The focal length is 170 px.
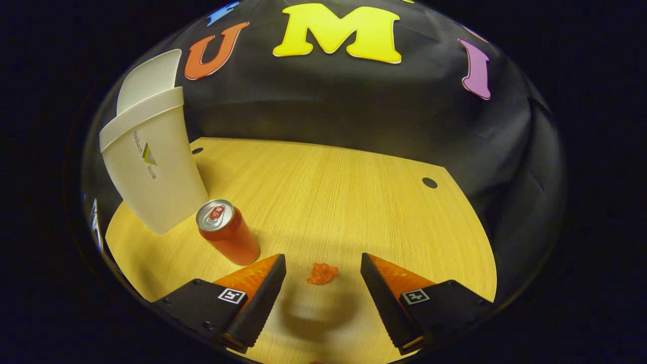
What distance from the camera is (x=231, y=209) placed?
16.4 centimetres

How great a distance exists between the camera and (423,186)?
1.360ft

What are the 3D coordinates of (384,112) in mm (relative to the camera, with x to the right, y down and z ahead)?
(177, -249, 416)

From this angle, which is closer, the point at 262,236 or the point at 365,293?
the point at 365,293

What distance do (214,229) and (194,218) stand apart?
0.641 ft

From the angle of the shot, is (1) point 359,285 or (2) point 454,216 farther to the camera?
(2) point 454,216

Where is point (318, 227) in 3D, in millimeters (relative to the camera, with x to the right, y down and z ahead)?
(-13, 84, 282)

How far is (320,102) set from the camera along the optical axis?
0.425m

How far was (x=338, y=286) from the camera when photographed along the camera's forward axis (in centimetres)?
19.2

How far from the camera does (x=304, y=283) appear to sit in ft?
0.633

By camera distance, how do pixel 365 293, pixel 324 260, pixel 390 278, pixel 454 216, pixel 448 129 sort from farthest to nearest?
1. pixel 448 129
2. pixel 454 216
3. pixel 324 260
4. pixel 365 293
5. pixel 390 278

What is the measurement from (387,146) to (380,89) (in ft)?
0.737

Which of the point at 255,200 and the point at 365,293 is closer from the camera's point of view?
the point at 365,293

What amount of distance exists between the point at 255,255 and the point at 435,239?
1.116ft

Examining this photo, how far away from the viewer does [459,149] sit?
432 millimetres

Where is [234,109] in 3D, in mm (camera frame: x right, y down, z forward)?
(-329, -311, 453)

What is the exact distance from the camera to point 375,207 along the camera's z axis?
33.6 cm

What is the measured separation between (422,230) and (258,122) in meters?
0.609

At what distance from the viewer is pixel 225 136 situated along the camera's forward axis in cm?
55.6

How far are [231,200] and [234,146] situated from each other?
32.8 centimetres

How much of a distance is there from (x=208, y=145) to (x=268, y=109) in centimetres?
33.1

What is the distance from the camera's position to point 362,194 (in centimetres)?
36.7

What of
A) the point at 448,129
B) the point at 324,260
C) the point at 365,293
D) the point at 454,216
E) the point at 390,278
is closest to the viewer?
the point at 390,278
